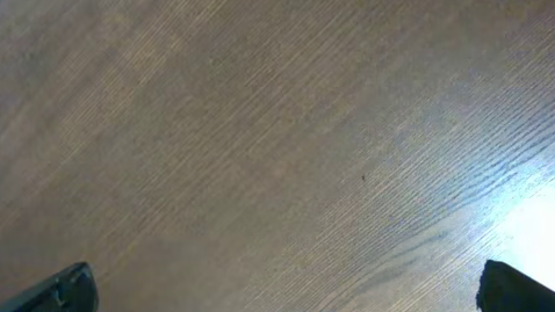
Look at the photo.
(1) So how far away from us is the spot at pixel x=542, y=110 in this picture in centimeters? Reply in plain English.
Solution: Close to 30.4cm.
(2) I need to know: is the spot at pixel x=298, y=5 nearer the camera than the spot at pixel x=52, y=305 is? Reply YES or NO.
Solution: NO
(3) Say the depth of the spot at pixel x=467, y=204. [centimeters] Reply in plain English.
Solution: Close to 31.6cm.
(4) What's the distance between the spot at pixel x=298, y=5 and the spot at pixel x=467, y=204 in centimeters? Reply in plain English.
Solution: I get 22.0cm.
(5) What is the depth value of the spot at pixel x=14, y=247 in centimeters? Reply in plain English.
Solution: About 35.3cm from the camera.
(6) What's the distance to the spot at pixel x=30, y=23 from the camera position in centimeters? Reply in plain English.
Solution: 33.2cm.
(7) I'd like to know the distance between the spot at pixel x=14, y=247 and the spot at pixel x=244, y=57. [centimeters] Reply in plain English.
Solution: My estimate is 27.9cm.
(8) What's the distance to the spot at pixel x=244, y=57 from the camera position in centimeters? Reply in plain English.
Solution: It's about 32.0cm away.
